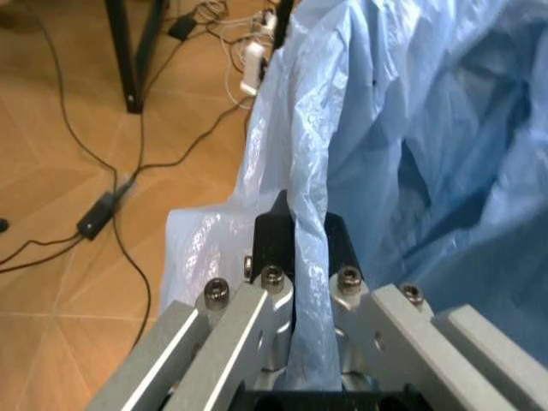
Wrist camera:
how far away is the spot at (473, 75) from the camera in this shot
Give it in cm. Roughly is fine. 17 cm.
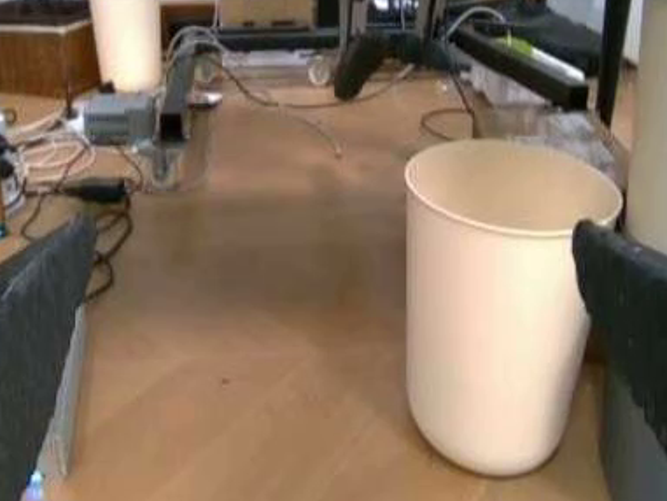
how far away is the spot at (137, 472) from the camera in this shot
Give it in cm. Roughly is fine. 67 cm.
